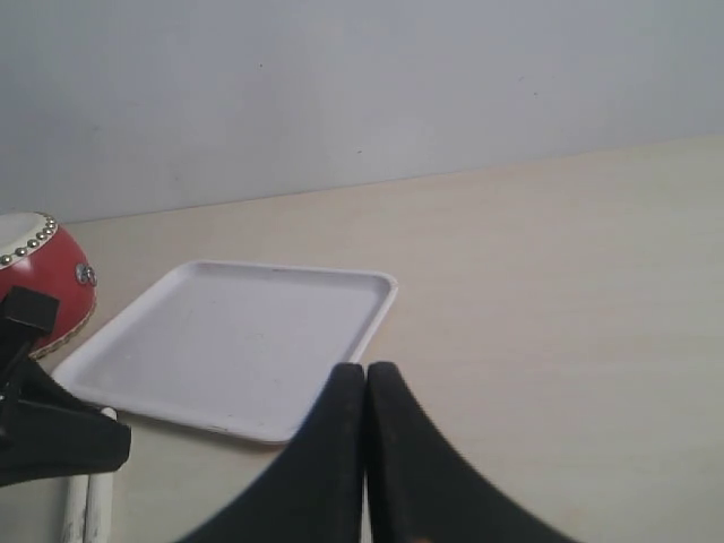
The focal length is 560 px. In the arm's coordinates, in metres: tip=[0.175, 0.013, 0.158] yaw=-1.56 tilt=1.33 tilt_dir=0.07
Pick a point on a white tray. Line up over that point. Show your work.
White tray: at (227, 347)
Spot straight below the gripper: below the picture
Offset right in the picture ~ -0.156 m
Offset up in the picture ~ 0.263 m
Picture right, in the arm's axes = (cos(yaw), sin(yaw)) = (cos(-1.56), sin(-1.56)) = (0.011, -1.000)
Picture up, in the arm's axes = (-sin(yaw), cos(yaw)) = (1.000, 0.011)
Move = offset right * picture right + offset up * picture up = -0.156 * (0.011, -1.000) + 0.263 * (1.000, 0.011) = (0.261, 0.159) m
Target = tip + move = (0.175, 0.013) + (0.261, 0.159) = (0.436, 0.172) m
Length of the move = sqrt(0.261**2 + 0.159**2) = 0.306 m
Already lined up (within 0.02 m)? 0.306 >= 0.02, so no
